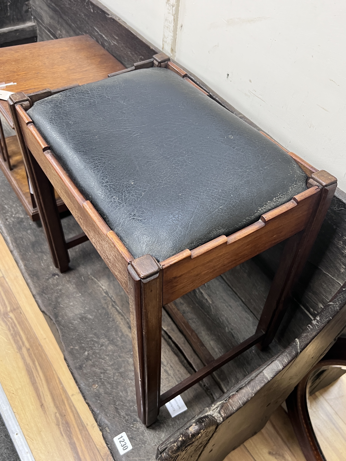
measured depth of the black vinyl seat cushion: 106 cm
lens-to-mahogany dressing stool at <169, 200> distance: 100 cm
depth at the stool leg at <42, 195>: 139 cm
point <106, 316> z distance from camera: 157 cm
shallower of point <107, 116> and point <81, 323>: point <107, 116>
point <118, 173> distance from viewpoint: 103 cm
the black vinyl seat cushion at <164, 160> distance from the mahogany dressing stool at <169, 200>: 10 cm
